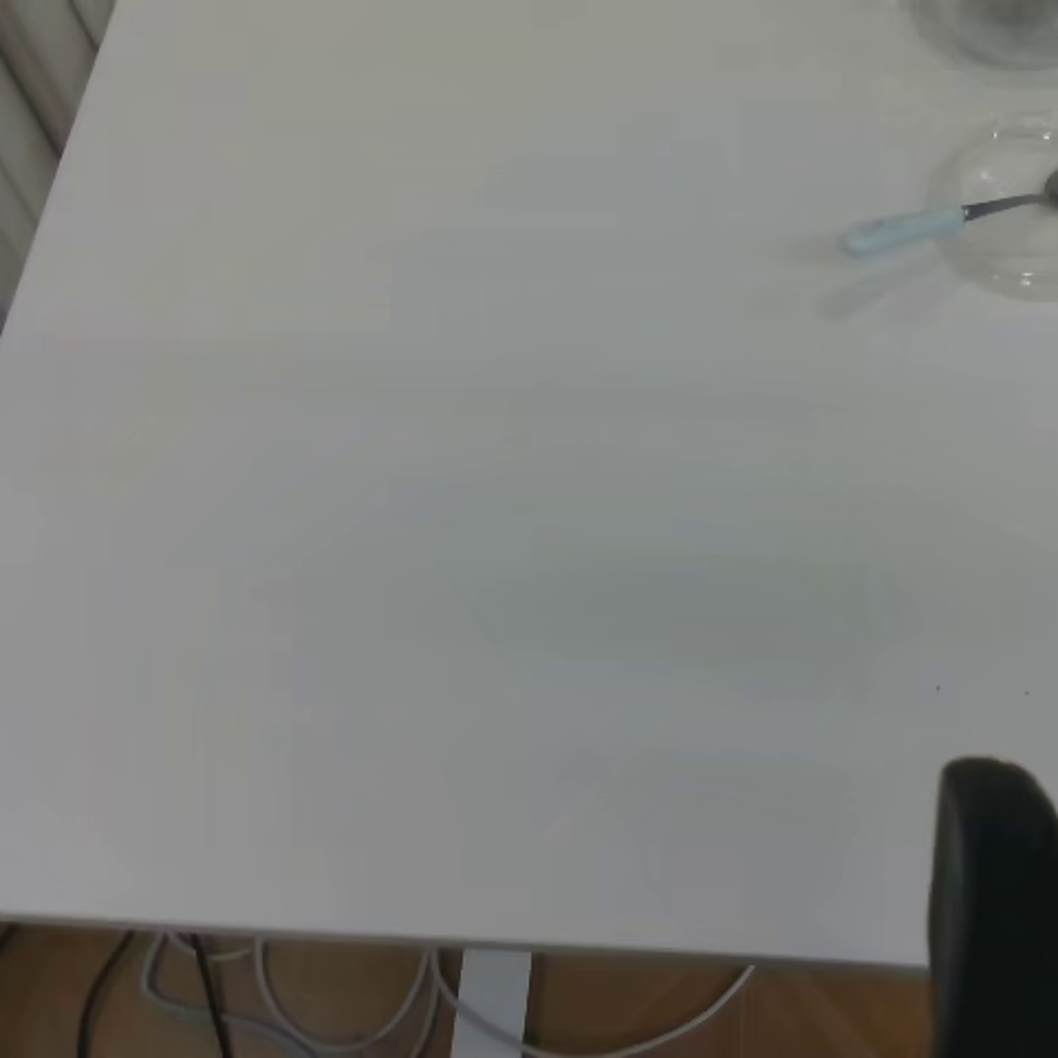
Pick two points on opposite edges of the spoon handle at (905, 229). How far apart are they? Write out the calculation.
Actual span ≈ 5.4 cm
Edge pixels: (840, 246), (964, 215)
Span in the image = √((964 − 840)² + (246 − 215)²) = 128 px
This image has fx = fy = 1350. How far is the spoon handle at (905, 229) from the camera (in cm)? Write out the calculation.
Distance = focal length × actual span / span in the image = 1350 × 5.4 / 128 = 57.0 cm
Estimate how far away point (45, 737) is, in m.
0.48
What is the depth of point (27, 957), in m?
1.22
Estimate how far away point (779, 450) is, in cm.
52.6
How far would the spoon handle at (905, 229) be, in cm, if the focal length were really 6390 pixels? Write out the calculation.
Distance = focal length × actual span / span in the image = 6390 × 5.4 / 128 = 269.6 cm
